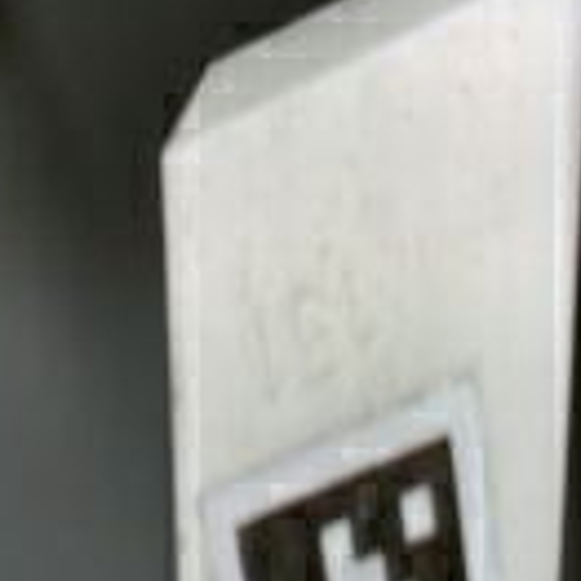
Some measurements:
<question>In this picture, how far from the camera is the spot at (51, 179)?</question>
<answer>That's 11.6cm.</answer>
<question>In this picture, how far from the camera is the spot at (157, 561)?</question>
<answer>That's 12.7cm.</answer>
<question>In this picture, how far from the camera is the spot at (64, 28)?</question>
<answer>That's 11.2cm.</answer>
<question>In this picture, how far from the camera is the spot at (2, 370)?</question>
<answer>That's 12.3cm.</answer>
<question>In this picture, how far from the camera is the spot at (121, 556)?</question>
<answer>That's 12.6cm.</answer>
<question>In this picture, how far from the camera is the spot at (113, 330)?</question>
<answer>That's 11.9cm.</answer>
